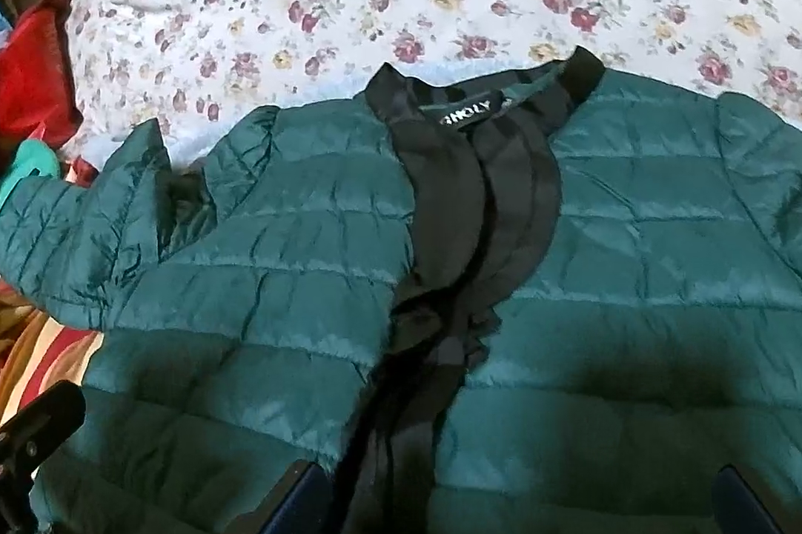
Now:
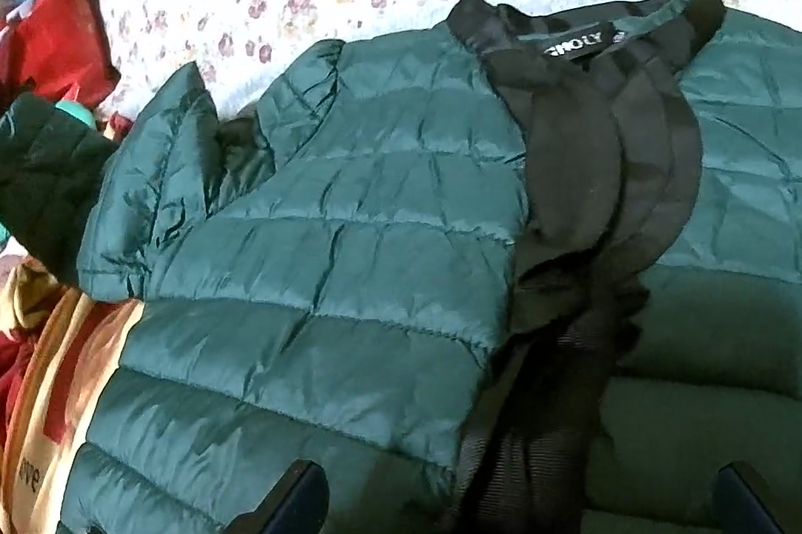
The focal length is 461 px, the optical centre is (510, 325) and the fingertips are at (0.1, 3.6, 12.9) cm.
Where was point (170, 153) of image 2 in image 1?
[130, 202]
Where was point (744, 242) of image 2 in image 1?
[590, 275]
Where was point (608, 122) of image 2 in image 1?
[479, 182]
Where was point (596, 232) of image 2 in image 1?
[455, 273]
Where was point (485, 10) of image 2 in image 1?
[396, 82]
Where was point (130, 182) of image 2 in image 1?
[96, 225]
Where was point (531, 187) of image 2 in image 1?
[416, 238]
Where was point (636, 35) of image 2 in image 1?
[518, 102]
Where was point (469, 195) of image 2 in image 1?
[367, 246]
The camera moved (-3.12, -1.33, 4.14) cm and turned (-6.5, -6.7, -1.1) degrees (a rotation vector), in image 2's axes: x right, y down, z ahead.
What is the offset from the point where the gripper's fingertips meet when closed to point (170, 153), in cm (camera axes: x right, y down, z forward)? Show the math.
In image 1: (130, 202)
Lens distortion: too large to triangulate
Depth by eye ≈ 18.8 cm
Right of the camera ≈ -18.7 cm
Down from the camera ≈ -9.5 cm
Offset = (right, down, depth) - fingertips = (-18.7, -9.5, 18.8) - (0.1, 3.6, 12.9) = (-18.8, -13.1, 5.9) cm
Would the fingertips close on that exact spot? no
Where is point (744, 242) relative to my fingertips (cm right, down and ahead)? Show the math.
In image 1: (590, 275)
Lens distortion: too large to triangulate
Depth by eye ≈ 16.8 cm
Right of the camera ≈ 9.5 cm
Down from the camera ≈ -3.4 cm
Offset = (right, down, depth) - fingertips = (9.5, -3.4, 16.8) - (0.1, 3.6, 12.9) = (9.4, -7.0, 3.9) cm
Would the fingertips close on that exact spot? no
